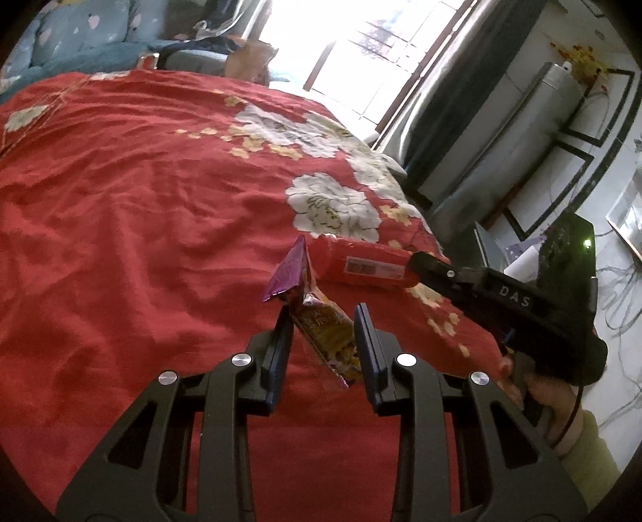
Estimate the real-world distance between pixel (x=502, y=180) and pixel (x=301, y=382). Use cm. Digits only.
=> 187.0
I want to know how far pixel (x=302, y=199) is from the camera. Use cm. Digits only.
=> 22.5
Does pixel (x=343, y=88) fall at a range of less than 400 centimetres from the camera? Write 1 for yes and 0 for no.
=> 1
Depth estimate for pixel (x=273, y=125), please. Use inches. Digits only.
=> 13.0
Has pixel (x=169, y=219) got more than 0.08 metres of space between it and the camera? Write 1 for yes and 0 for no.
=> 1
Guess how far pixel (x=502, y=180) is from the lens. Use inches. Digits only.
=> 52.8
